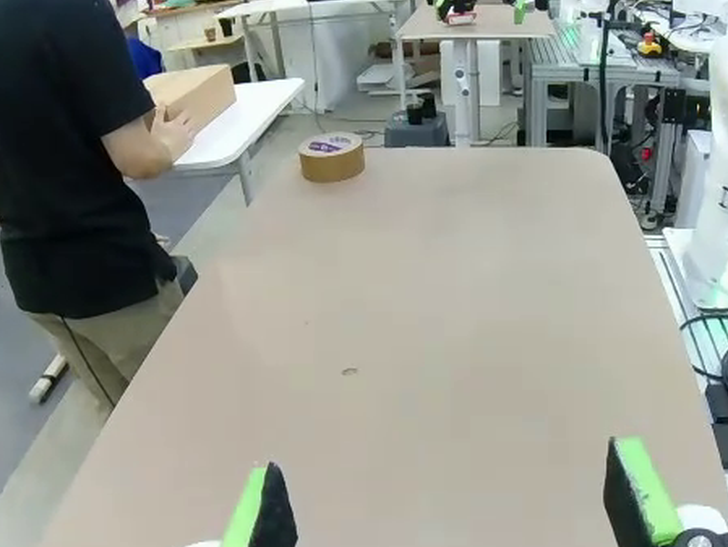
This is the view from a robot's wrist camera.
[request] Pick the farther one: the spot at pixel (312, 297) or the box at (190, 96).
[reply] The box at (190, 96).
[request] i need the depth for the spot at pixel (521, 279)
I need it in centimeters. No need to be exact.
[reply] ~69 centimeters.
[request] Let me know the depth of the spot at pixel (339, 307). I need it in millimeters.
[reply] ~688 millimeters.
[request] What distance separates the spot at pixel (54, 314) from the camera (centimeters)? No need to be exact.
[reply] ~97 centimeters.
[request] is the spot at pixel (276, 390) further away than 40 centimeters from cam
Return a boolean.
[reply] True
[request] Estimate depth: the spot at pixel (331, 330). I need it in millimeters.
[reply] ~655 millimeters.
